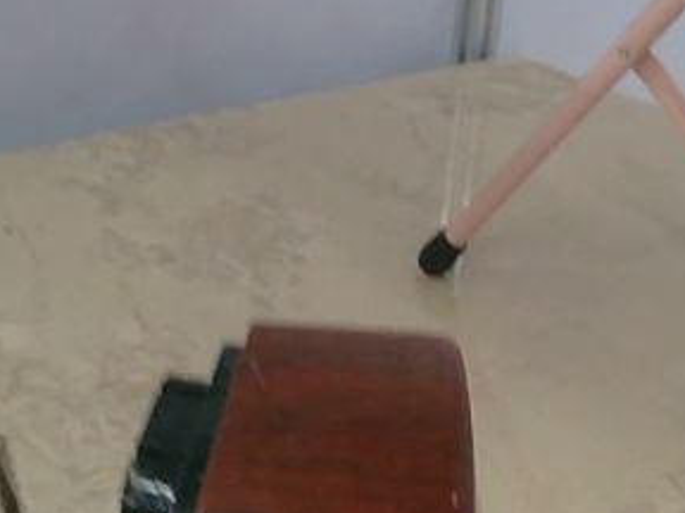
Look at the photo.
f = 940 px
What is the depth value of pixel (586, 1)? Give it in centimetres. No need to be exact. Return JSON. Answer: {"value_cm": 81}
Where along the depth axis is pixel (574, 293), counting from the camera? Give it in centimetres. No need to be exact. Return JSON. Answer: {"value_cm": 51}
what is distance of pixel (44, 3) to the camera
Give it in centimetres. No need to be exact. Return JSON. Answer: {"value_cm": 67}
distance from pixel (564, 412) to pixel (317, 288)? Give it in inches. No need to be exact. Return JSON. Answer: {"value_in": 6}
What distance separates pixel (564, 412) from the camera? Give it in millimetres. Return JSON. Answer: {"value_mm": 415}
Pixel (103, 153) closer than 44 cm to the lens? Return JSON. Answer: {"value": false}
